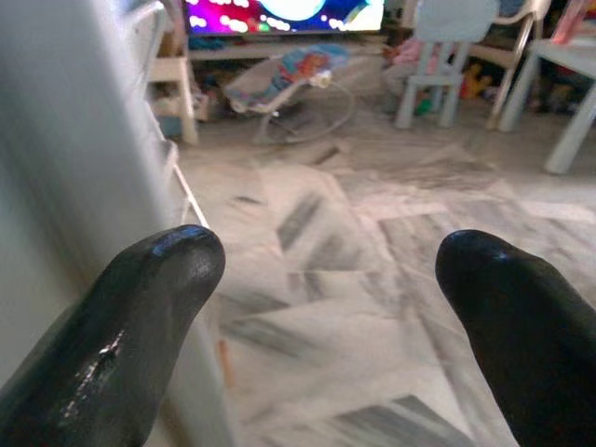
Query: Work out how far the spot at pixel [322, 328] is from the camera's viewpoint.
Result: 1033 millimetres
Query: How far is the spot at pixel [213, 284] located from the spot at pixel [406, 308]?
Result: 1080 millimetres
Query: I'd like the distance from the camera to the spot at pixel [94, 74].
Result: 105 millimetres
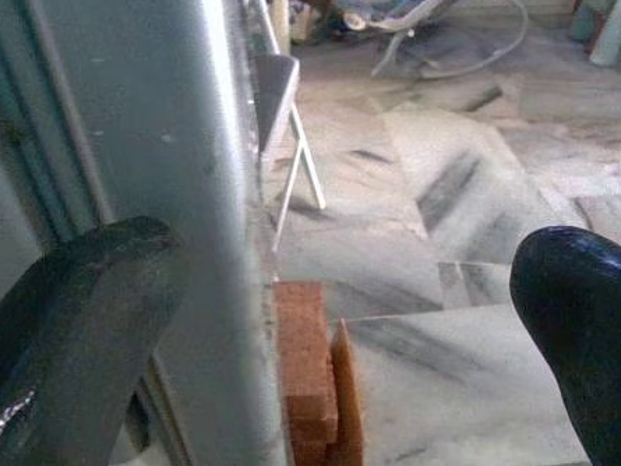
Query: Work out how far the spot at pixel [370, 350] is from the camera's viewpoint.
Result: 1007 millimetres
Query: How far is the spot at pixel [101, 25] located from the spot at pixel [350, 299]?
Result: 1009 millimetres
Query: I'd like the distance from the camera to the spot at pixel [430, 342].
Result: 1018 millimetres
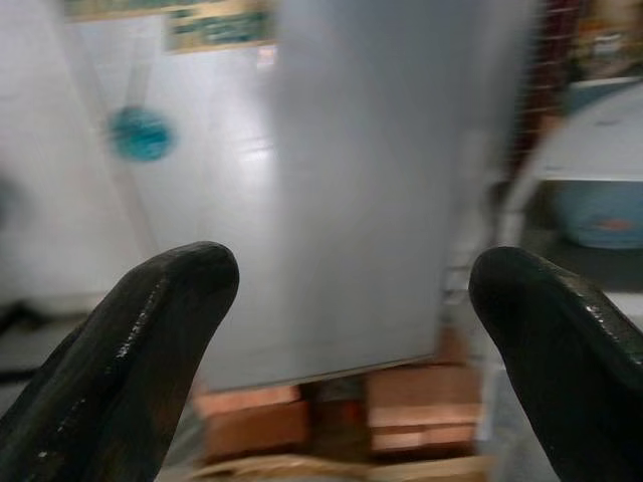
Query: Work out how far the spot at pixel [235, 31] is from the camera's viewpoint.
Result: 423 millimetres
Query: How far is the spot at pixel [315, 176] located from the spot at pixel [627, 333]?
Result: 485 millimetres
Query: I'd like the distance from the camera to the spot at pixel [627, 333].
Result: 62 millimetres
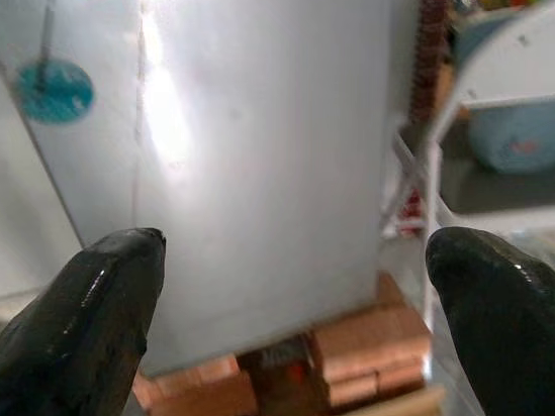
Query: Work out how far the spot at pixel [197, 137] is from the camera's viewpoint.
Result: 508 millimetres
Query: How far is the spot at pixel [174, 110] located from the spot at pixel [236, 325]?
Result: 391 millimetres
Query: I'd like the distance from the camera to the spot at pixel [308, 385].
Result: 879 millimetres
